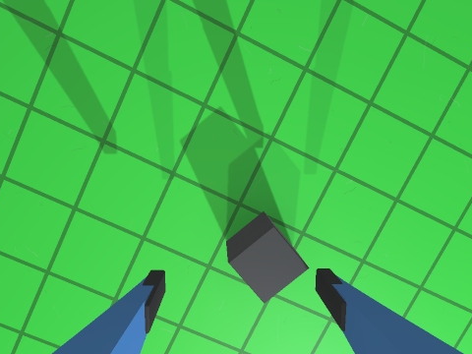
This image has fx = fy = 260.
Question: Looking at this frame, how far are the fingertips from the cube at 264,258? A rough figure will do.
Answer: 2 cm

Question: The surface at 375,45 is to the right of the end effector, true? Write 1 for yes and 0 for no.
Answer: 1

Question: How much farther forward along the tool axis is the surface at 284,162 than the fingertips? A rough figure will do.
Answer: 4 cm

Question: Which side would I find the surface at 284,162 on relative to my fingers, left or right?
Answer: Right

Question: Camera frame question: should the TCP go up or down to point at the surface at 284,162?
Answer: Up

